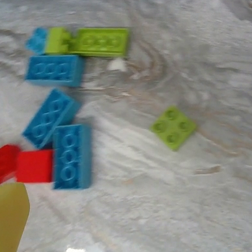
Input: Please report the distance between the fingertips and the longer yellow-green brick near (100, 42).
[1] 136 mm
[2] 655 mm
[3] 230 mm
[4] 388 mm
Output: 3
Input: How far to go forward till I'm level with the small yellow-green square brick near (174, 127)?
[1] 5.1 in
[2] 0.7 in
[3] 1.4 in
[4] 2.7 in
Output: 1
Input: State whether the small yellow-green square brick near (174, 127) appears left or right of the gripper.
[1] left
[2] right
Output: 2
